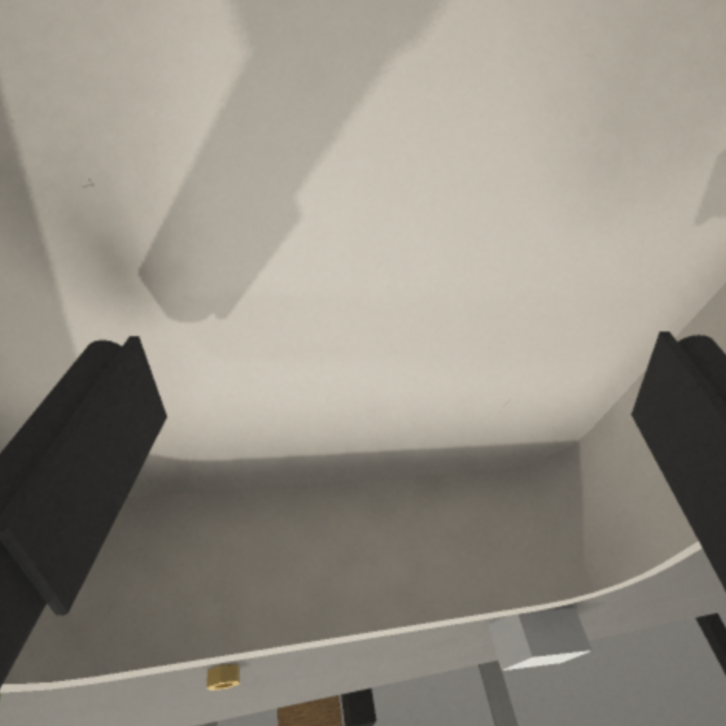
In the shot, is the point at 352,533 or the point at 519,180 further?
the point at 352,533

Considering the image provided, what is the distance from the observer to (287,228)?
97 millimetres

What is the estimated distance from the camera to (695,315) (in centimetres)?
14.0

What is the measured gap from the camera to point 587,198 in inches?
4.06

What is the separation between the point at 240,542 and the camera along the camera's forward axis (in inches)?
6.30

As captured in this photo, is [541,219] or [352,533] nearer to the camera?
[541,219]

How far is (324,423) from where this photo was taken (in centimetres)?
15.0

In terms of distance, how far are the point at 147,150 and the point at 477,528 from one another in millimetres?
149

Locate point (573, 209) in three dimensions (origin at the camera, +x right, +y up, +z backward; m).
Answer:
(0.043, 0.031, -0.105)

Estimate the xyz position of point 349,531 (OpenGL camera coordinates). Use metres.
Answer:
(-0.004, -0.053, -0.169)

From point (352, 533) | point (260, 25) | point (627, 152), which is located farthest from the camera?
point (352, 533)

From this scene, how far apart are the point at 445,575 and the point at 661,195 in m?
0.123

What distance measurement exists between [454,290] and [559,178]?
0.032 m

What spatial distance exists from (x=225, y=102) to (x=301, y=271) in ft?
0.116

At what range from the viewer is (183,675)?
1.179 feet

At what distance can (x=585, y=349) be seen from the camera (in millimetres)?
144

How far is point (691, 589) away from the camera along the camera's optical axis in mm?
467
